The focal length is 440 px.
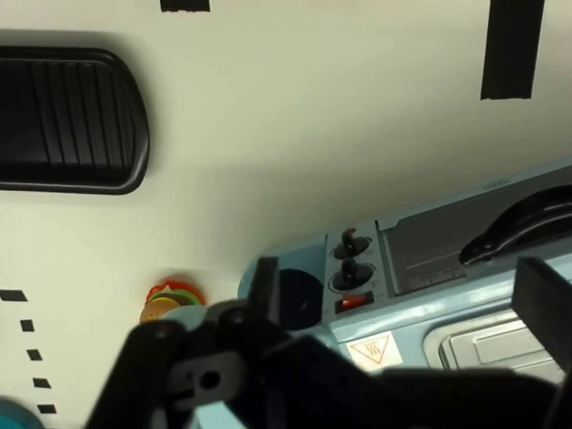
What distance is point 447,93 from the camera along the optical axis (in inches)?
17.27

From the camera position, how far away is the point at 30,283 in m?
0.592

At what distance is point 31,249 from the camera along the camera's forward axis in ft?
1.875

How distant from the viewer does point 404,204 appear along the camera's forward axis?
49.0 cm

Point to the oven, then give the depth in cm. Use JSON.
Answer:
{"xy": [421, 339], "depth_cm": 32.0}

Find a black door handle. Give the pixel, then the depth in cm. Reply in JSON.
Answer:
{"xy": [559, 217], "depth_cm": 28.7}

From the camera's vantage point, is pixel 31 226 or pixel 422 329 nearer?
pixel 422 329

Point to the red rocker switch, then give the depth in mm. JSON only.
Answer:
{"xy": [353, 301], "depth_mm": 341}

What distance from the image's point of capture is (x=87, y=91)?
18.80 inches

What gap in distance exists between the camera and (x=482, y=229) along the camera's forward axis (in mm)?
360

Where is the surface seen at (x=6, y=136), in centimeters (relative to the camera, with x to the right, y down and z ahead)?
(-31.3, -8.8, 51.2)

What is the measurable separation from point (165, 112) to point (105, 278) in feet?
0.778

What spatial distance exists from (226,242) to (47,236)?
8.84 inches

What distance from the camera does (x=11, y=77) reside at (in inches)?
18.99

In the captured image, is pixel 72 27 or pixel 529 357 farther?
pixel 72 27

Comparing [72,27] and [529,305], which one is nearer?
[529,305]

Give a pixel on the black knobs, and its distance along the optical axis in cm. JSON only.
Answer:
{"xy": [351, 275], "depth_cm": 37.2}

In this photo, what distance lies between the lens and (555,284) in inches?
5.09

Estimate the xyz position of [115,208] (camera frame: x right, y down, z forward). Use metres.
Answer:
(-0.202, -0.007, 0.533)

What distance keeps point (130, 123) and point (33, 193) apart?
6.40 inches

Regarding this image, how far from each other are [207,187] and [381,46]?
0.243m
